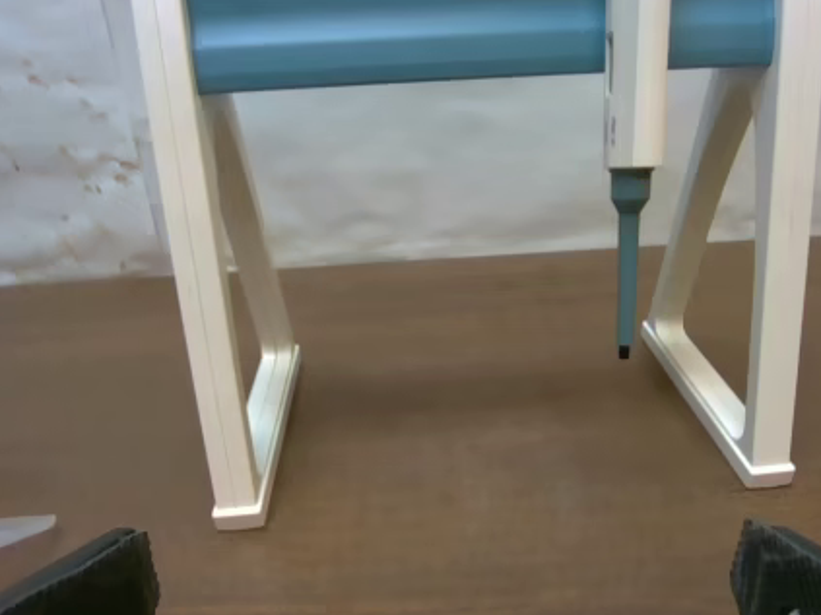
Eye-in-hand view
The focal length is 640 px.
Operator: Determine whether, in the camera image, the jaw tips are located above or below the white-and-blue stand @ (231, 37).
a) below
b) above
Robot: a
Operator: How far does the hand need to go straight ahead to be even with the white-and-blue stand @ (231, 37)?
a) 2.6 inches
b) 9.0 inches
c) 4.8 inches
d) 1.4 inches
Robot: b
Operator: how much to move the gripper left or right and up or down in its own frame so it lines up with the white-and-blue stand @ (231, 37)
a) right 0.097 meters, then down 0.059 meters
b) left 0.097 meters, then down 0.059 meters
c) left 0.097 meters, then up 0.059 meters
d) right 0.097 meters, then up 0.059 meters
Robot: c
